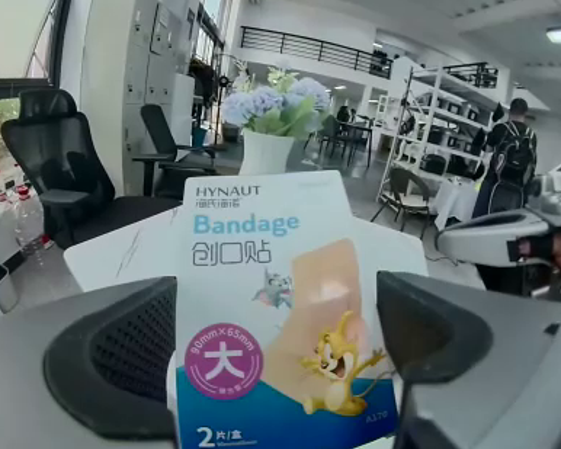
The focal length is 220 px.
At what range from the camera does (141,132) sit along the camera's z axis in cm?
155.0

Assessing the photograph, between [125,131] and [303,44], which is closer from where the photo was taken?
[125,131]

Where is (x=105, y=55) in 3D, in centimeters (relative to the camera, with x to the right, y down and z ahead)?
(-126.5, -111.4, 99.7)

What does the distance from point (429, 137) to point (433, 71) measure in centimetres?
85.0

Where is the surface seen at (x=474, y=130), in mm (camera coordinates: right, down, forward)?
(2843, -1220, 2355)

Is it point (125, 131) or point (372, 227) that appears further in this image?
point (125, 131)

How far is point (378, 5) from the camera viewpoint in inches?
68.59

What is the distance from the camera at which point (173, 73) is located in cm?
175.0

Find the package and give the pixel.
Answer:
[271,305]

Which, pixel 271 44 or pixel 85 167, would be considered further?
pixel 271 44

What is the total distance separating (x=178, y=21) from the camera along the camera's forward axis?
1.433 meters

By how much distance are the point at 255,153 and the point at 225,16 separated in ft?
19.872

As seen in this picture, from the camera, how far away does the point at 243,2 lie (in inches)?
128.70

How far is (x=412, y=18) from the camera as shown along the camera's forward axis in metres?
1.821

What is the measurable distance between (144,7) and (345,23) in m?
4.419

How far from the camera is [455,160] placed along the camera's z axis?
9.970ft

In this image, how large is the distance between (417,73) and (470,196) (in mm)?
1651

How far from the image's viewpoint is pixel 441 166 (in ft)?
8.083
